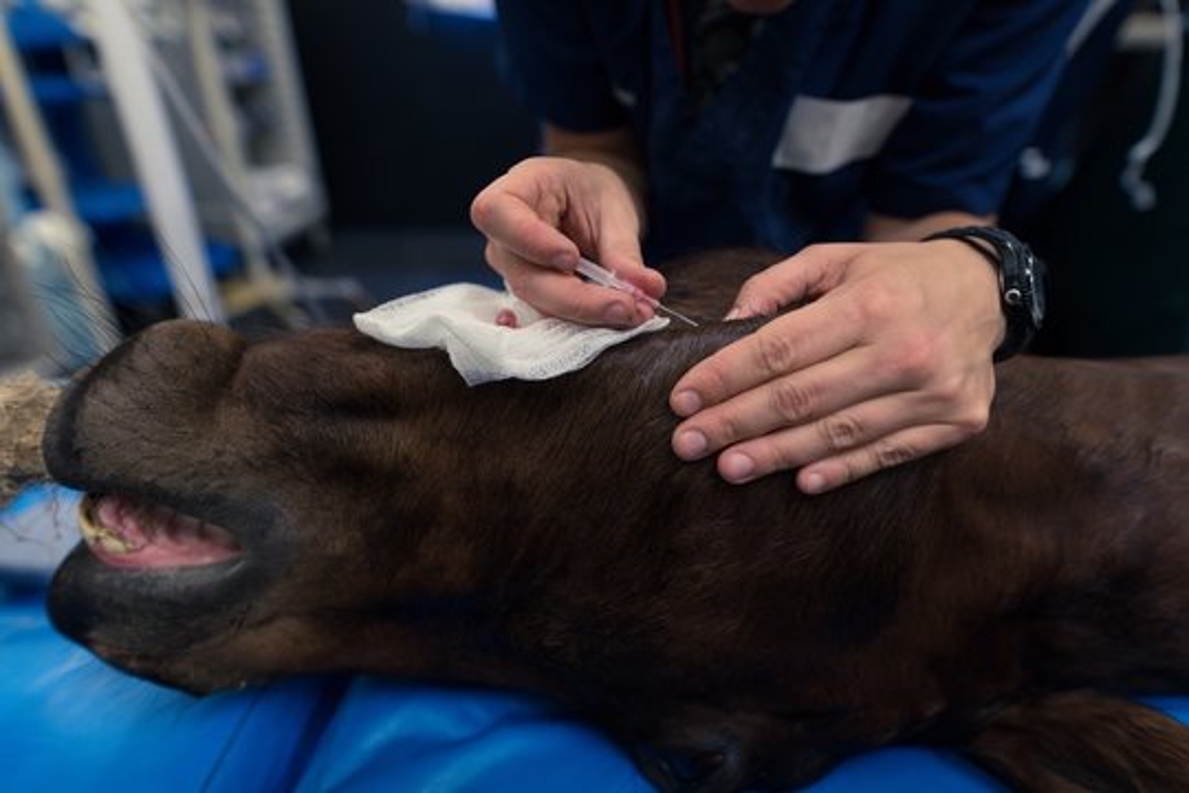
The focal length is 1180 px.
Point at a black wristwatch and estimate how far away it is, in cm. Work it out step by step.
Pixel: (1011, 283)
Edge pixels: (983, 227), (1033, 335)
Apparent span = √((1033 - 983)² + (335 - 227)²) = 119 px
Actual span ≈ 6.5 cm
Depth = focal length × actual span / apparent span = 1180 × 6.5 / 119 = 64.5 cm
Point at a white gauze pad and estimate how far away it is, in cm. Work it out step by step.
Pixel: (489, 338)
Edge pixels: (355, 316), (663, 327)
Apparent span = √((663 - 355)² + (327 - 316)²) = 308 px
Actual span ≈ 14.4 cm
Depth = focal length × actual span / apparent span = 1180 × 14.4 / 308 = 55.2 cm
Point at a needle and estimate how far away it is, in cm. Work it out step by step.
Pixel: (626, 287)
Edge pixels: (580, 263), (696, 324)
Apparent span = √((696 - 580)² + (324 - 263)²) = 131 px
Actual span ≈ 6.7 cm
Depth = focal length × actual span / apparent span = 1180 × 6.7 / 131 = 60.4 cm
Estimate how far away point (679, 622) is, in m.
0.559
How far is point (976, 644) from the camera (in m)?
0.616
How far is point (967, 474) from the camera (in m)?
0.598
